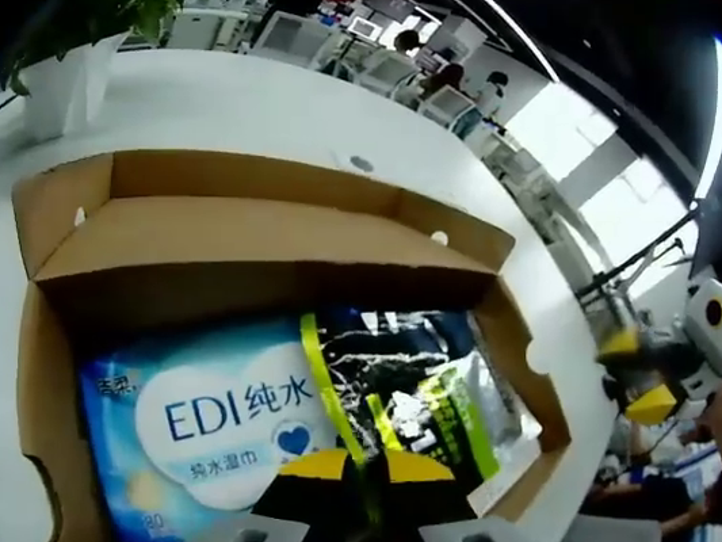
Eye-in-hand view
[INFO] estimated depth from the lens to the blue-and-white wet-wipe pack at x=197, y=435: 0.098 metres
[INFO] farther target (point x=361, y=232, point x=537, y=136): Point x=537, y=136
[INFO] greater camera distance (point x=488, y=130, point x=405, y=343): Point x=488, y=130
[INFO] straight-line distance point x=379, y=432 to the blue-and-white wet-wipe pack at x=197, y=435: 0.086 metres
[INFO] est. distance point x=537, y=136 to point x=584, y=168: 0.971 metres
